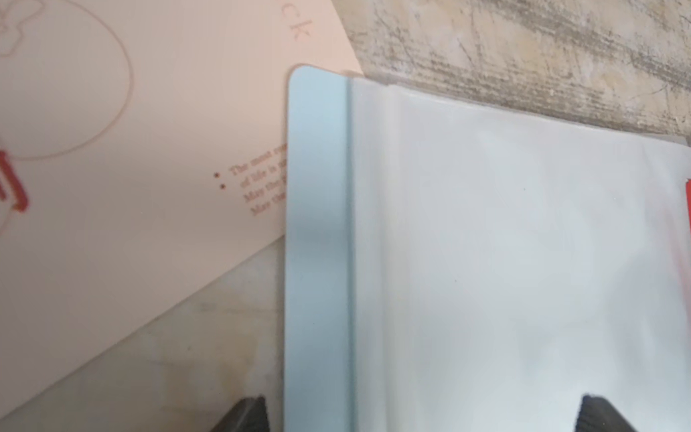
Checking pixel (x=487, y=157) against pixel (x=635, y=183), the one with less depth is pixel (x=487, y=157).
Comparing pixel (x=123, y=300) with pixel (x=527, y=125), the object at greater depth is pixel (x=527, y=125).
The distance from pixel (x=635, y=183) to pixel (x=123, y=300) is 188 mm.
Ranking pixel (x=162, y=196) and pixel (x=540, y=240) by depth, the farther comes out as pixel (x=540, y=240).
From the look of it, pixel (x=465, y=120) is 143 mm from the camera.
The Euclidean distance from pixel (x=162, y=196) to pixel (x=527, y=125) measures 120 mm.
